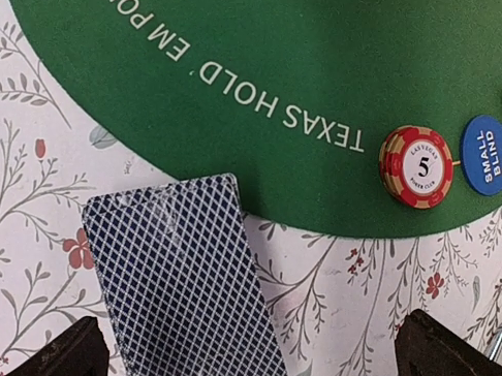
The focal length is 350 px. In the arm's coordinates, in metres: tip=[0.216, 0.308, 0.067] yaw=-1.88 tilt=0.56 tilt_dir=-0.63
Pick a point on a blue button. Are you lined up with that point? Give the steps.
Blue button: pixel (485, 144)
Spot straight below the gripper: (233, 301)
Offset right in the picture ≈ 0.156 m
Offset up in the picture ≈ 0.064 m
Picture right, in the arm's axes = (cos(yaw), sin(yaw)) = (cos(-1.88), sin(-1.88)) = (-0.304, -0.953)
Picture up, in the arm's axes = (-sin(yaw), cos(yaw)) = (0.953, -0.304)
Move = offset right · picture right + offset up · picture up = 0.156 · (-0.304, -0.953) + 0.064 · (0.953, -0.304) = (0.014, -0.168) m
Goal = tip + move = (0.216, 0.308) + (0.014, -0.168) = (0.230, 0.140) m
Length of the move = √(0.014² + (-0.168)²) = 0.169 m
Lined up (within 0.02 m)? 0.169 ≥ 0.02, so no
